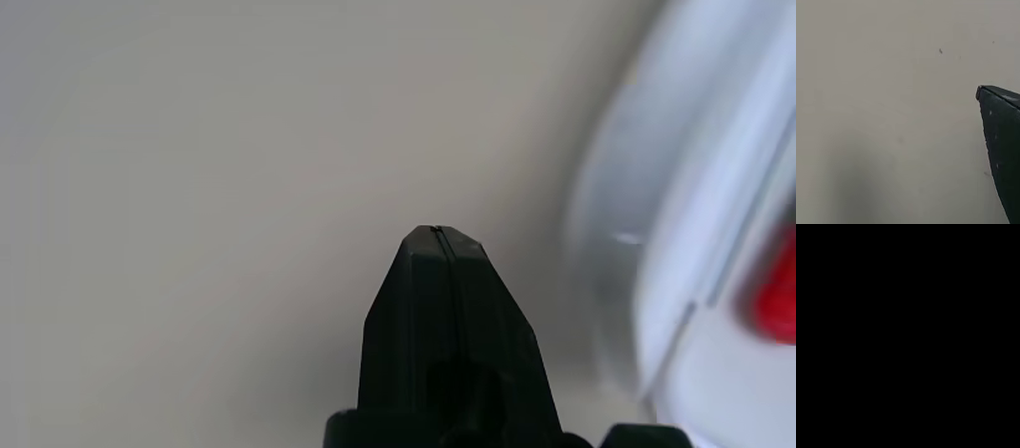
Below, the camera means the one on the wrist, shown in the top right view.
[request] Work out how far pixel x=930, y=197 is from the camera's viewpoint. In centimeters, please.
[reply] Maybe 18.5 centimeters.
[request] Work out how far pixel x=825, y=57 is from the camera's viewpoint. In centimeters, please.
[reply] Maybe 19.4 centimeters.
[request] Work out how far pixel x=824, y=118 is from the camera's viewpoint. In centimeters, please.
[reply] Maybe 18.8 centimeters.
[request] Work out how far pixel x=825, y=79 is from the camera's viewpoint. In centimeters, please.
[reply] Maybe 19.1 centimeters.
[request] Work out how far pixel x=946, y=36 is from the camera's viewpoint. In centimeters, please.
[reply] Maybe 20.1 centimeters.
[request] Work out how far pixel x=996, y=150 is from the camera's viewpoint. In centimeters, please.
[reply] Maybe 11.5 centimeters.
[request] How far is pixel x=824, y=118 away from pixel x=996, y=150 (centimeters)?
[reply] The distance is about 9.9 centimeters.
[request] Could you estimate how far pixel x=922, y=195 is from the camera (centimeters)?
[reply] It's 18.5 centimeters away.
